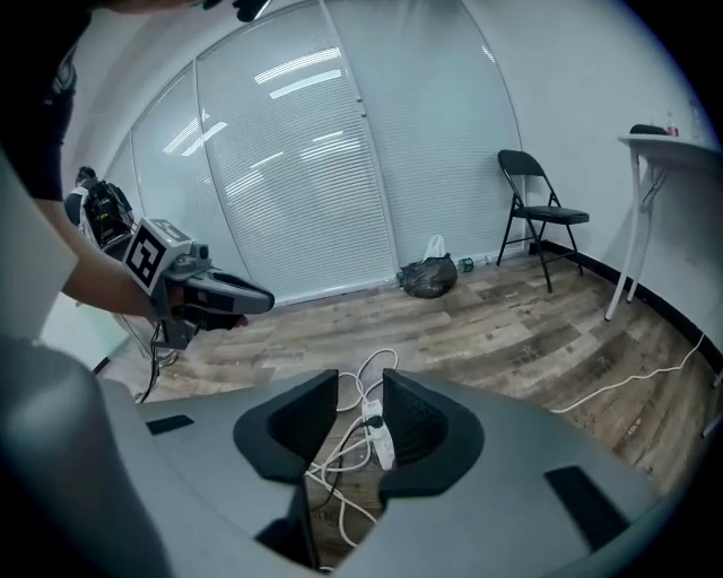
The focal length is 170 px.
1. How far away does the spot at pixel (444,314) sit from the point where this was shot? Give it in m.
0.776 m
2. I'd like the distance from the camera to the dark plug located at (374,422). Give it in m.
0.403 m
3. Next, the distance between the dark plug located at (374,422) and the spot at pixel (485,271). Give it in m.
1.140 m
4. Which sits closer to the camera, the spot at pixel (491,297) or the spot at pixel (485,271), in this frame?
the spot at pixel (491,297)
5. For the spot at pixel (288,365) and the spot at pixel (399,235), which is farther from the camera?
the spot at pixel (399,235)
